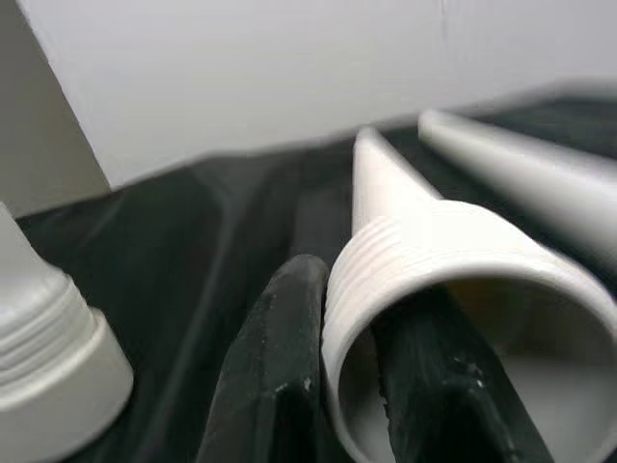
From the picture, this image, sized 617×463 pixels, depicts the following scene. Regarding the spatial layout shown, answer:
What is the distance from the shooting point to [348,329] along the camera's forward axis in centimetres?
6.3

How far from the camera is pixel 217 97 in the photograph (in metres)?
0.50

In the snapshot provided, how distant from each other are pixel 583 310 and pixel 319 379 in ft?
0.14

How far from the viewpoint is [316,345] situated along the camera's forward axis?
0.06 m

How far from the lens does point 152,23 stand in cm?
47.3

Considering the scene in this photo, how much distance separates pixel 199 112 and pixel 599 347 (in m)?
0.51

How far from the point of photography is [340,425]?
0.07 metres

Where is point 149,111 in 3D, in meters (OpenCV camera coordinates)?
(-0.208, -0.151, 0.511)

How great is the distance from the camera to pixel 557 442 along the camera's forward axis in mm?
68

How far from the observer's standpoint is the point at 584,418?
6.6 centimetres

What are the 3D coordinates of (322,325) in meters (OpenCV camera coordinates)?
(0.002, 0.017, 0.068)

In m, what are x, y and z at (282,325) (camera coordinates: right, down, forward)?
(-0.004, 0.016, 0.063)

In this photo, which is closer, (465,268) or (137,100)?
(465,268)

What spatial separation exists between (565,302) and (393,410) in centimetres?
3.3

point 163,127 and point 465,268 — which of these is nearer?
point 465,268

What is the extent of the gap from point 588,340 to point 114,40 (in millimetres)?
563

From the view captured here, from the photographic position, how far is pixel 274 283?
73mm

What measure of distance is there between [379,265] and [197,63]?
49.9cm

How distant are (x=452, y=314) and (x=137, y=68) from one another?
21.25 inches

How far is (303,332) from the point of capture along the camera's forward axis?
6.1 centimetres
